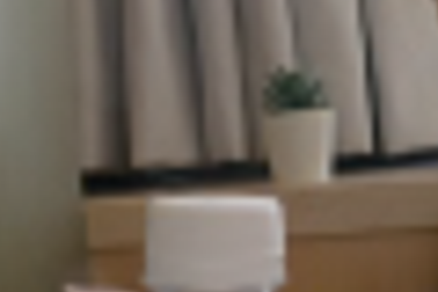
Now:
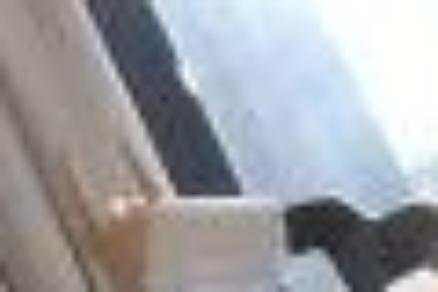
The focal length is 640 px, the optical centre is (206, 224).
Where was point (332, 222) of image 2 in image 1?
out of view
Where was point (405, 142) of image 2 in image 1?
out of view
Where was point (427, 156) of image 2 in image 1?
out of view
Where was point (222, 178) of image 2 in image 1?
out of view
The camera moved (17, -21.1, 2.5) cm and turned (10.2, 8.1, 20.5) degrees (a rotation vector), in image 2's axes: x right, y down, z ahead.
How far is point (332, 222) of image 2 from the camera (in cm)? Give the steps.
Match in image 1: out of view, so can't triangulate
Estimated depth ≈ 55.2 cm
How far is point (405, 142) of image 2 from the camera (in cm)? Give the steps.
Match in image 1: out of view, so can't triangulate
Estimated depth ≈ 109.2 cm
